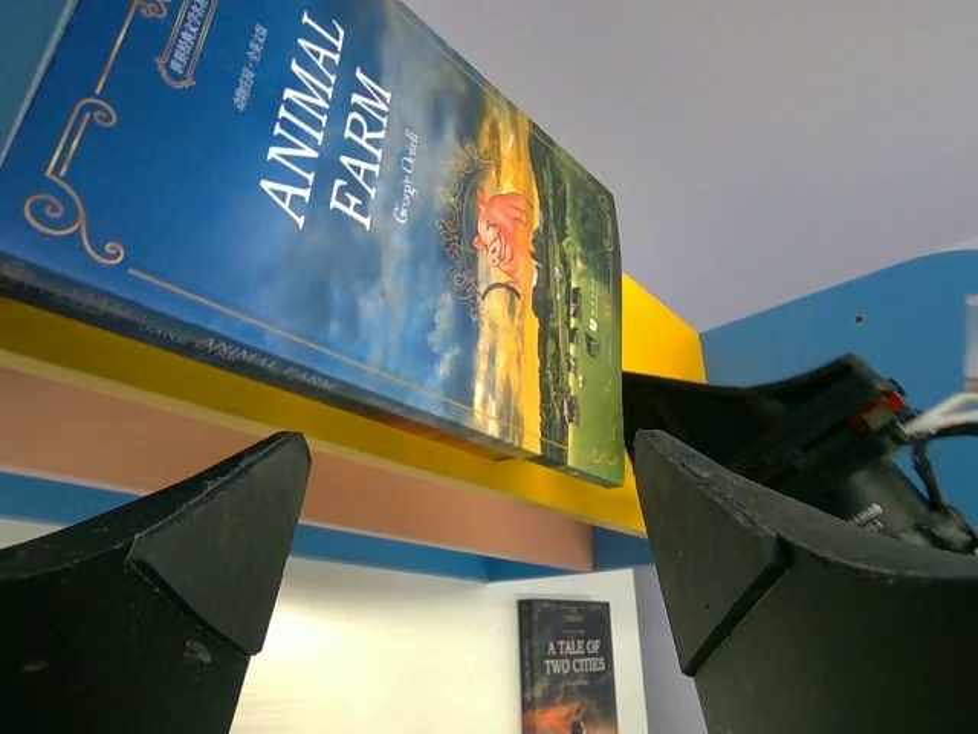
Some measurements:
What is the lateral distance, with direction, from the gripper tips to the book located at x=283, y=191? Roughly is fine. Looks like 0.05 m left.
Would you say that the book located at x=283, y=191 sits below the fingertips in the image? No.
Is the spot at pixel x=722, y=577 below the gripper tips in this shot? Yes.
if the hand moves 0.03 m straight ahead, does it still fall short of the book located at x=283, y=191 Yes
